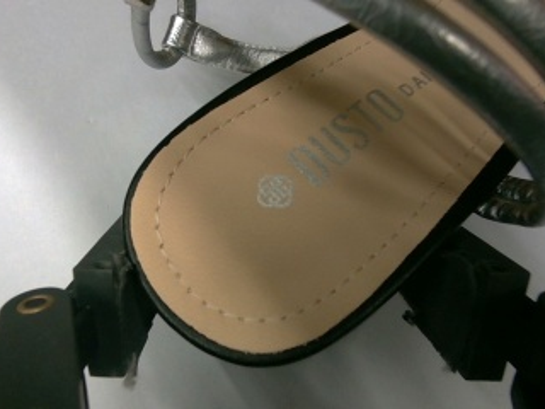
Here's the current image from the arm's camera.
What distance is the surface at (12,115) from the camera at? No need to be exact.
134 mm
What is the depth value of the surface at (133,305)? No need to be exact.
72 mm
depth of the surface at (222,196)
No need to be exact.
74 mm
Which of the surface at (467,239) and the surface at (89,113) is the camera farther from?
the surface at (89,113)
Tell me the distance from the viewpoint to the surface at (436,215). No need to be exact.
77 mm
